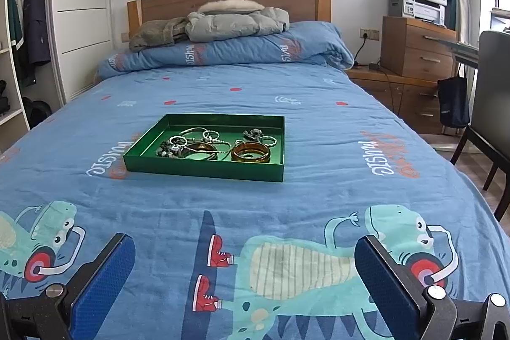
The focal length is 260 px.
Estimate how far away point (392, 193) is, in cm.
38.2
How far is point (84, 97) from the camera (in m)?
1.070
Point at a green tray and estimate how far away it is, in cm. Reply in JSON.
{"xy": [139, 158], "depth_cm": 45.2}
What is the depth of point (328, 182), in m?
0.422
